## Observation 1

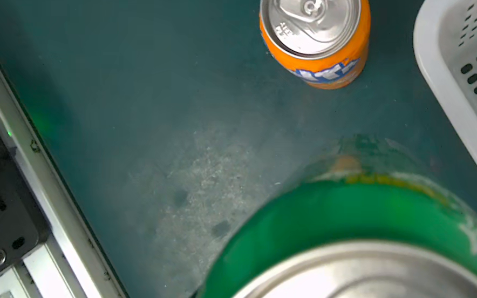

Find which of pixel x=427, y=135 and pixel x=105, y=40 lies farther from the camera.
pixel x=105, y=40

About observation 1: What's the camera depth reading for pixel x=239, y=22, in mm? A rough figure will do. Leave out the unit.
325

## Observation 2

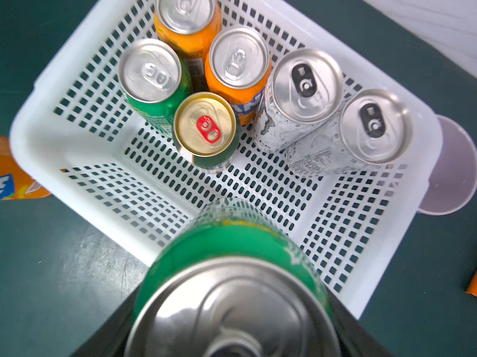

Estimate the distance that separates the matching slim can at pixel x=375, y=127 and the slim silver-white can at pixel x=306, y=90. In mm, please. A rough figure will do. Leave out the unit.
56

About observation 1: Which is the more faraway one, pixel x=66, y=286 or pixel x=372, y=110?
pixel x=66, y=286

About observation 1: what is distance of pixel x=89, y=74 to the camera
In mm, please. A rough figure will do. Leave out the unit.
367

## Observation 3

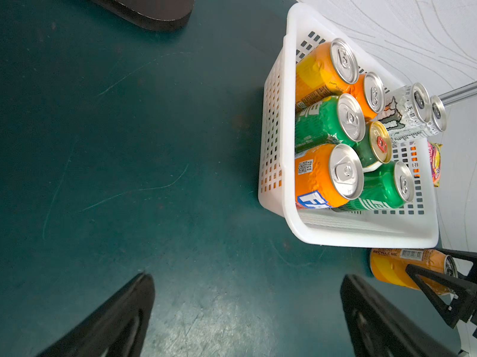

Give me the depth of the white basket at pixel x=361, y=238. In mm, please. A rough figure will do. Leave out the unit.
221

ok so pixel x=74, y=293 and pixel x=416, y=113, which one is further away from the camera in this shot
pixel x=416, y=113

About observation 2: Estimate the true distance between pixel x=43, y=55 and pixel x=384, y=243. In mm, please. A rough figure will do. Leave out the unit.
487

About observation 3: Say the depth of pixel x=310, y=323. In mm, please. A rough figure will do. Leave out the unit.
298

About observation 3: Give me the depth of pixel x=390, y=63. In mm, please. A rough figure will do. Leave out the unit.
539

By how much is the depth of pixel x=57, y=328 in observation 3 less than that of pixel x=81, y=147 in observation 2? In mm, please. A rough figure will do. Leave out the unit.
47

